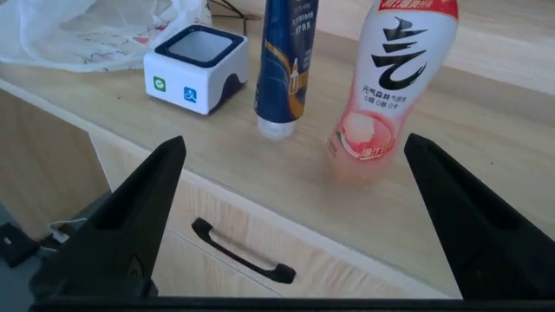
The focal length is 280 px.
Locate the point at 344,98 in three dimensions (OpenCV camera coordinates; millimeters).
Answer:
(100, -85, 415)

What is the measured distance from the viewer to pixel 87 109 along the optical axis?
0.35 metres

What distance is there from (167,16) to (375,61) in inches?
20.64

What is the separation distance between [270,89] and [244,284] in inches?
9.90

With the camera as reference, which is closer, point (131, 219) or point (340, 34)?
point (131, 219)

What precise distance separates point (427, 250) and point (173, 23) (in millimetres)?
473

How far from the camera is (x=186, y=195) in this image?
0.30 meters

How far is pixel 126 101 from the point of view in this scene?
14.27 inches

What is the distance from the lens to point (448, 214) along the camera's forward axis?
92 mm

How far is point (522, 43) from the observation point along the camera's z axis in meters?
0.46

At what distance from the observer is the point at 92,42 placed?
48.1 cm

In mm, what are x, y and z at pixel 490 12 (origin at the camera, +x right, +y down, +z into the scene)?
(342, -231, 452)

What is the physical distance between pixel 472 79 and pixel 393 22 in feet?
1.32

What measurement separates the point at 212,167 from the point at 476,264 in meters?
0.25

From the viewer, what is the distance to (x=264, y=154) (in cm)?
31.4

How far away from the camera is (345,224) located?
25.7cm

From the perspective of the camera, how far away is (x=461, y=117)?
410 millimetres

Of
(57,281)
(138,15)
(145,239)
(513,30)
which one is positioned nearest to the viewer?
(57,281)

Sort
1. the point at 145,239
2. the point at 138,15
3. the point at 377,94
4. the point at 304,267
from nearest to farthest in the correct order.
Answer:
the point at 145,239 → the point at 377,94 → the point at 304,267 → the point at 138,15

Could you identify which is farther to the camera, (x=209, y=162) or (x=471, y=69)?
(x=471, y=69)

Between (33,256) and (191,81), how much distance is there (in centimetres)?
141.1

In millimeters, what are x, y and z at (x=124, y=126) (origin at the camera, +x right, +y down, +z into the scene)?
(-176, -34, 330)

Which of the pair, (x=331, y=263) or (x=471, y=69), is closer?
(x=331, y=263)
